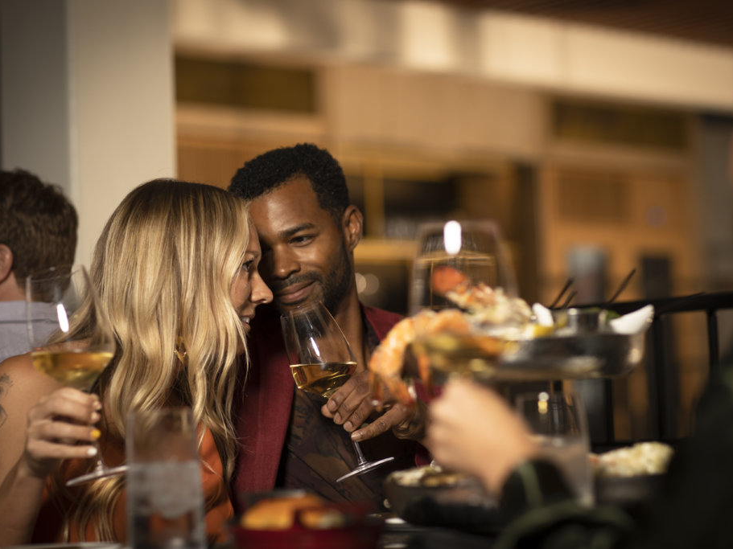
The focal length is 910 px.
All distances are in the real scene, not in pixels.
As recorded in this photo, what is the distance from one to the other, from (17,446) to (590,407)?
5892 mm

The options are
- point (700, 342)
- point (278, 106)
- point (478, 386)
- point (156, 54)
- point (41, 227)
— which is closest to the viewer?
point (478, 386)

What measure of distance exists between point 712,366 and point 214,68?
14.0ft

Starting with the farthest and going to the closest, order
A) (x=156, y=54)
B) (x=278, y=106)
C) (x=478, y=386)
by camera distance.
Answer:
(x=278, y=106), (x=156, y=54), (x=478, y=386)

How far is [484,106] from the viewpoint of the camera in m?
6.57

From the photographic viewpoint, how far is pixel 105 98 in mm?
2801

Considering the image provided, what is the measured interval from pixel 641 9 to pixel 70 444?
16.3ft

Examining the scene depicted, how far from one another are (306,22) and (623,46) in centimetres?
242

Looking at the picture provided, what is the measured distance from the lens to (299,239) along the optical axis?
219 centimetres

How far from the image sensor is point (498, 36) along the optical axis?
19.0ft

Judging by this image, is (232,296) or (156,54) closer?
(232,296)

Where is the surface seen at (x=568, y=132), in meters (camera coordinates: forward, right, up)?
(7.06, 1.56, 1.10)

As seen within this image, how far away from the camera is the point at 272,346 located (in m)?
2.19

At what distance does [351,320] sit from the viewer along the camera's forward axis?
2.34 metres

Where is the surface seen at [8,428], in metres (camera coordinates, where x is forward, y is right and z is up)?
(1.41, -0.56, -0.24)

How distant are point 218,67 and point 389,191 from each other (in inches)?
63.4

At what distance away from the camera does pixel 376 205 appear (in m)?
6.24

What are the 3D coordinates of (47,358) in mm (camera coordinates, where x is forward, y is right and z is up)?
(1189, -418, -110)

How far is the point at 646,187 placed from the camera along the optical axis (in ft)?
24.7

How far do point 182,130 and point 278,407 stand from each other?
361cm

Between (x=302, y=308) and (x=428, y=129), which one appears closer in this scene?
(x=302, y=308)

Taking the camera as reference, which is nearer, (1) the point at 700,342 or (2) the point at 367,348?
(2) the point at 367,348

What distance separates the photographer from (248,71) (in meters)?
5.56
